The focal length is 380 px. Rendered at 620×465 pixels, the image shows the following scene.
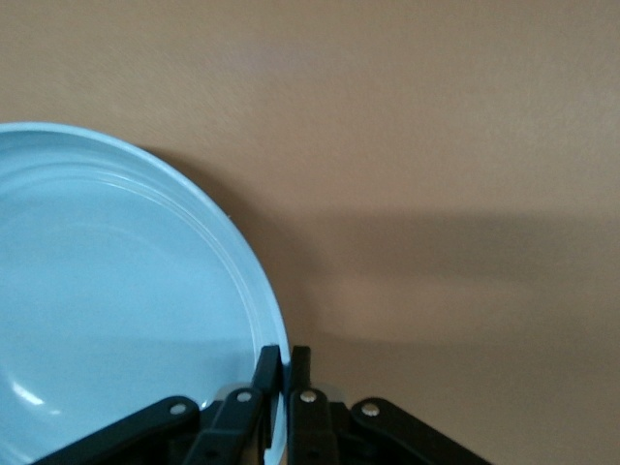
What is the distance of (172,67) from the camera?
0.159 m

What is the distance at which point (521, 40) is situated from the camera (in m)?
0.153

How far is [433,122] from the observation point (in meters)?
0.160

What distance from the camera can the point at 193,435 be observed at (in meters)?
0.106

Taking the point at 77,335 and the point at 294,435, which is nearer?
the point at 294,435

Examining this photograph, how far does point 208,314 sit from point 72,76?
119 millimetres

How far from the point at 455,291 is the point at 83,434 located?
191mm

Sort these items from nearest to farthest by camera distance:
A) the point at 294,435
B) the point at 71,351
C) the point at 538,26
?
the point at 294,435 < the point at 538,26 < the point at 71,351

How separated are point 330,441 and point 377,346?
0.291ft

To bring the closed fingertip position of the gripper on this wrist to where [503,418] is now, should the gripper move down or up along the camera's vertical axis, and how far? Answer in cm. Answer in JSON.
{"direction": "down", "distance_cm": 3.0}

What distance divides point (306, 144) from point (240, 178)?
32 millimetres

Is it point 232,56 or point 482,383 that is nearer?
point 232,56

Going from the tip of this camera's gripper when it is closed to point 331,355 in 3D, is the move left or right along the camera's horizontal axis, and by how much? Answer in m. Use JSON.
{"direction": "right", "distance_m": 0.020}

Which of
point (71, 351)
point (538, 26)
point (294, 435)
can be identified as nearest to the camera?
point (294, 435)

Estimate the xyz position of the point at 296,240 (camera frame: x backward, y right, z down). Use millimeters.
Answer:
(-169, -7, 3)

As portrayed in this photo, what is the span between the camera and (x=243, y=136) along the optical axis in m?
0.162

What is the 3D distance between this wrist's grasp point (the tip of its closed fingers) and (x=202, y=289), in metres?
0.051

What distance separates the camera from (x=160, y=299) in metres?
0.167

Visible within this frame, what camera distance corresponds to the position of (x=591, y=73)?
0.508 feet

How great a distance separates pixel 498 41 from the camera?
0.154 metres

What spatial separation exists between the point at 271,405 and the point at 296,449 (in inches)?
1.87

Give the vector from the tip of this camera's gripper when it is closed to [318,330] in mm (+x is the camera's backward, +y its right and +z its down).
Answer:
(-11, 13, -15)

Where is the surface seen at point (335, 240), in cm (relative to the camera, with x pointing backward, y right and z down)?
(-16.8, 1.0, 0.3)

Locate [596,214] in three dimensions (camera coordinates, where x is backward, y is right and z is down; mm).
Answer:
(-164, 125, -9)

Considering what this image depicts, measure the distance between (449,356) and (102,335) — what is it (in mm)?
162

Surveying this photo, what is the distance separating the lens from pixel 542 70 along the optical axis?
0.509 ft

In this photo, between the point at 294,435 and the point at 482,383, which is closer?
the point at 294,435
